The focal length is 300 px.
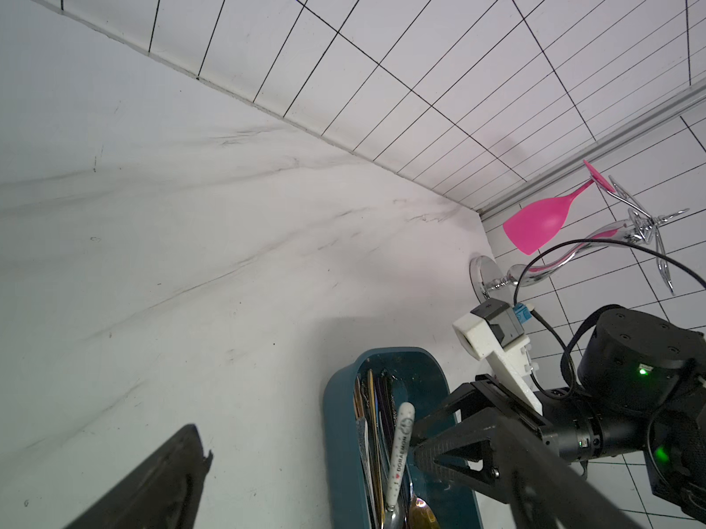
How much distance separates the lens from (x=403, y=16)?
1.217 feet

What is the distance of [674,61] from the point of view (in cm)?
54.3

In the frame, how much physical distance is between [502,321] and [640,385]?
0.09m

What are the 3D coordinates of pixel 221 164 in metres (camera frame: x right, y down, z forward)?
(-0.159, -0.113, 0.354)

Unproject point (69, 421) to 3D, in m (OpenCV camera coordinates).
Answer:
(-0.194, 0.100, 0.195)

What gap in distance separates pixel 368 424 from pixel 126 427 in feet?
0.77

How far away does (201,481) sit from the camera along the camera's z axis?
0.09 metres

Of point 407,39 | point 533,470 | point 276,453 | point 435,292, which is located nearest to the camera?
point 533,470

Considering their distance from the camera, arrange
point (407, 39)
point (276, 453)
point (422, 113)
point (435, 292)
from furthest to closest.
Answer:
point (435, 292) > point (422, 113) > point (407, 39) > point (276, 453)

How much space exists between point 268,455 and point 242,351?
92 millimetres

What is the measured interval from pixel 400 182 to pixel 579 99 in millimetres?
354

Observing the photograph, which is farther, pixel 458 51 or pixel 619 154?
pixel 619 154

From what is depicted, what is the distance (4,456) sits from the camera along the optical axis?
0.17 meters

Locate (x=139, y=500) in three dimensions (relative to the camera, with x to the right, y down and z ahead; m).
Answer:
(-0.046, 0.048, 0.062)

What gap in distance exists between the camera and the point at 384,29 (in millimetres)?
377

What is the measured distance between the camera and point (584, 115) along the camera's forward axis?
0.62 meters

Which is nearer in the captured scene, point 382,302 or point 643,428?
point 643,428

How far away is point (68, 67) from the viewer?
277 millimetres

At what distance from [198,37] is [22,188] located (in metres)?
0.23

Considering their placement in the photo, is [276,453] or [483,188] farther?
[483,188]

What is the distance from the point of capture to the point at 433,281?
589 millimetres

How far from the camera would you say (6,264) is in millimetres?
201

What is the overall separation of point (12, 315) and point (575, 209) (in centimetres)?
94.5
